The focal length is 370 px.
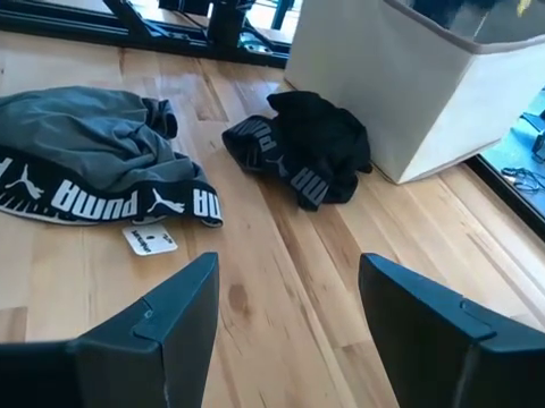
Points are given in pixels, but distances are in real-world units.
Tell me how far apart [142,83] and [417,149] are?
38.1cm

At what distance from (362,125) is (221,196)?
0.225m

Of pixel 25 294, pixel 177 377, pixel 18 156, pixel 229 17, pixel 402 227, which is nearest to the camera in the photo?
pixel 177 377

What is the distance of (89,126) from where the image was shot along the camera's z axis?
1.104ft

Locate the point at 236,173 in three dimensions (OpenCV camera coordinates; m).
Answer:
(-0.042, -0.035, 0.430)

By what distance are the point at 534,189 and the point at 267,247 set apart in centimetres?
307.5

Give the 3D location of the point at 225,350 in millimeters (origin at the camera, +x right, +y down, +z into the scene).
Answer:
(-36, 111, 276)

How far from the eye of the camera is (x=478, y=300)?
0.404 meters

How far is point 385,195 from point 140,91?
1.171 ft

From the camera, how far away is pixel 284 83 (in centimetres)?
64.1

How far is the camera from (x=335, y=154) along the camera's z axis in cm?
44.0

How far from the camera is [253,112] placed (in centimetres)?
54.2

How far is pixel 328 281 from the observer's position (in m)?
0.355

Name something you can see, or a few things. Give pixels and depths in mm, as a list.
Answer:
- PUMA garment (63, 153): 311 mm
- black garment (307, 153): 441 mm

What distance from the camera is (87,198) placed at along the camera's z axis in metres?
0.315

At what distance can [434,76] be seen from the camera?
16.80 inches

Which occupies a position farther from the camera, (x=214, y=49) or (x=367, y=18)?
(x=214, y=49)

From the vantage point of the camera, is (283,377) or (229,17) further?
(229,17)
